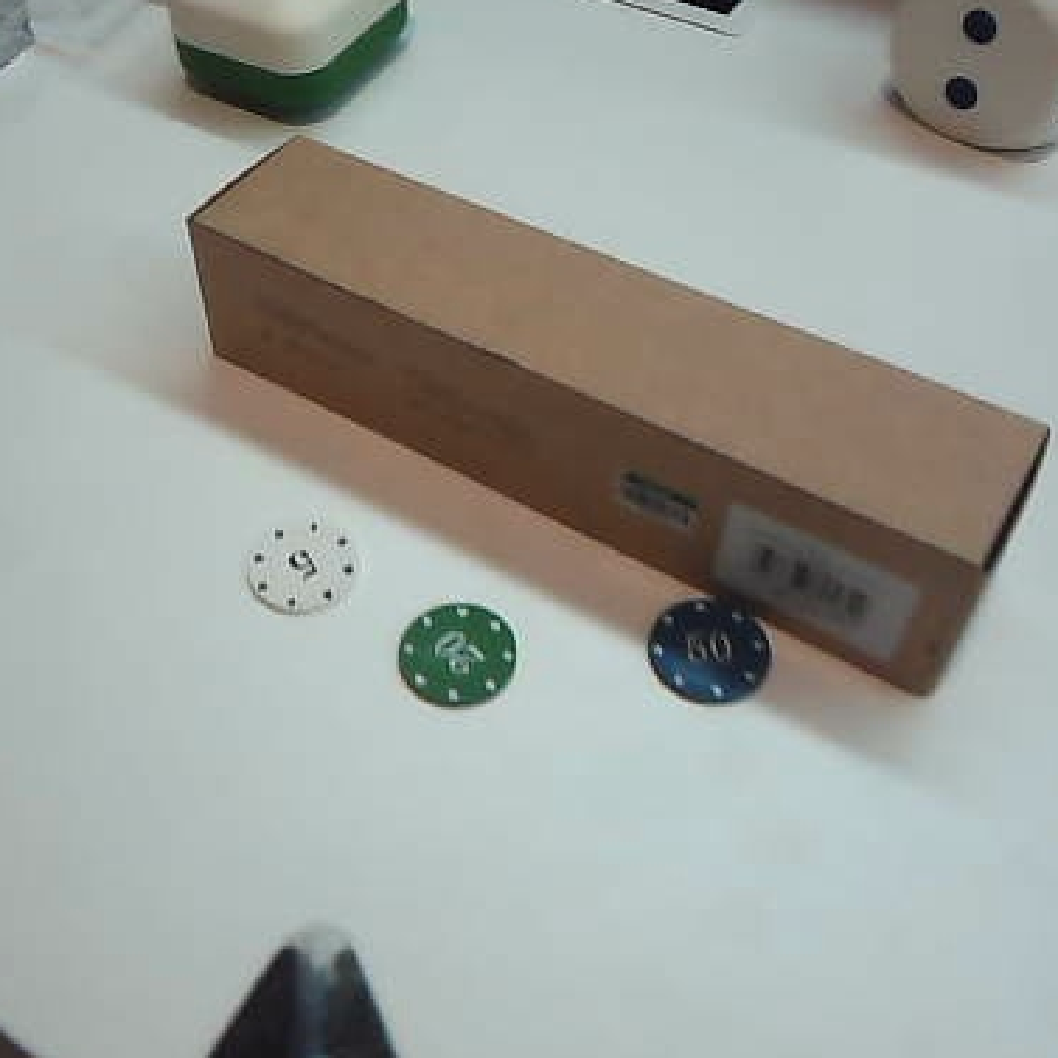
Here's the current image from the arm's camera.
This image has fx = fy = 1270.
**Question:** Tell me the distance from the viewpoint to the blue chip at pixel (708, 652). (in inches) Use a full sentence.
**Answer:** The z-distance from the camera to the blue chip at pixel (708, 652) is 16.2 in.

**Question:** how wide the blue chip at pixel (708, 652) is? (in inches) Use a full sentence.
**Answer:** Width-wise, the blue chip at pixel (708, 652) comes in at 1.5 in.

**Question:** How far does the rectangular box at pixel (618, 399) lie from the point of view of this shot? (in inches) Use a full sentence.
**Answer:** The rectangular box at pixel (618, 399) lies at roughly 15.6 in from the camera.

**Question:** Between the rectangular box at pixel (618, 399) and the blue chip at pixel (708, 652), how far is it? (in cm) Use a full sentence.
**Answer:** The blue chip at pixel (708, 652) and the rectangular box at pixel (618, 399) sit about 8.8 cm from each other.

